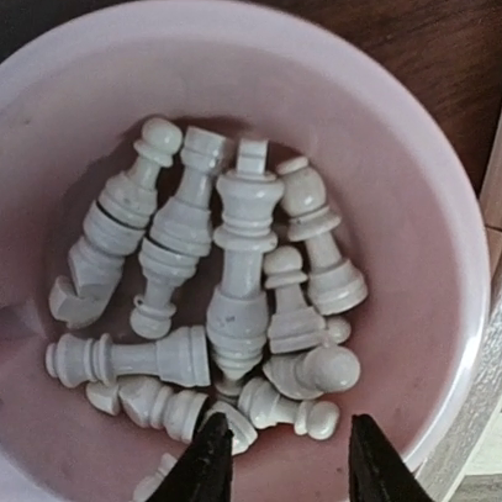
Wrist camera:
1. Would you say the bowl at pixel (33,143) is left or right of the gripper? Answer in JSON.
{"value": "left"}
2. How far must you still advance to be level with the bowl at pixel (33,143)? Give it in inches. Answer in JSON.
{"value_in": 0.7}
